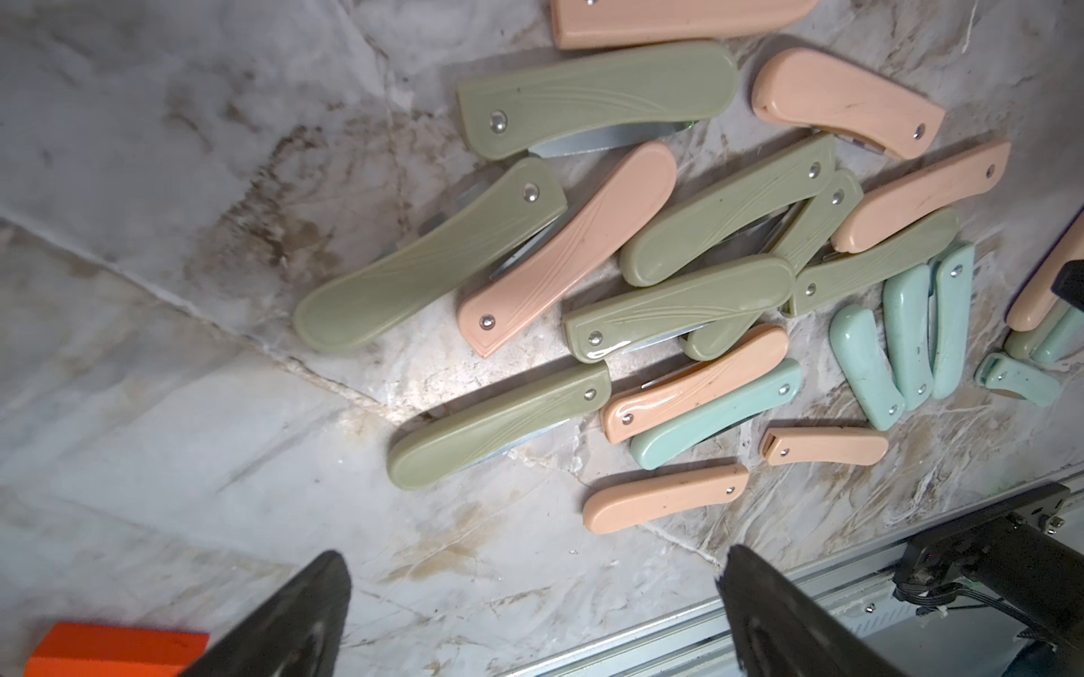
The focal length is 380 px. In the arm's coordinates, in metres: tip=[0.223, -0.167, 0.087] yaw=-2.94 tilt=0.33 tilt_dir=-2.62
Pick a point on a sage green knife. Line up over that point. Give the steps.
Sage green knife: pixel (690, 227)
Where the gripper would land: (485, 426)
Offset right in the picture ≈ 0.083 m
Offset up in the picture ≈ 0.071 m
Picture right, in the arm's axes = (cos(yaw), sin(yaw)) = (cos(-2.94), sin(-2.94)) = (-0.980, -0.200)
Picture up, in the arm's axes = (-sin(yaw), cos(yaw)) = (0.200, -0.980)
Move = offset right × picture right + offset up × picture up = 0.083 × (-0.980, -0.200) + 0.071 × (0.200, -0.980) = (-0.067, -0.086) m
Goal = tip + move = (0.223, -0.167) + (-0.067, -0.086) = (0.156, -0.253) m
Distance to move = √((-0.067)² + (-0.086)²) = 0.109 m
Lined up to begin with (within 0.02 m)? 0.109 ≥ 0.02, so no
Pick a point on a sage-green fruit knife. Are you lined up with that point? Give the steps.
Sage-green fruit knife: pixel (611, 100)
Where the gripper would land: (485, 426)
Offset right in the picture ≈ 0.047 m
Offset up in the picture ≈ 0.109 m
Picture right, in the arm's axes = (cos(yaw), sin(yaw)) = (cos(-2.94), sin(-2.94)) = (-0.980, -0.200)
Picture up, in the arm's axes = (-sin(yaw), cos(yaw)) = (0.200, -0.980)
Move = offset right × picture right + offset up × picture up = 0.047 × (-0.980, -0.200) + 0.109 × (0.200, -0.980) = (-0.024, -0.116) m
Goal = tip + move = (0.223, -0.167) + (-0.024, -0.116) = (0.199, -0.283) m
Distance to move = √((-0.024)² + (-0.116)²) = 0.118 m
Lined up (within 0.02 m)? 0.118 ≥ 0.02, so no
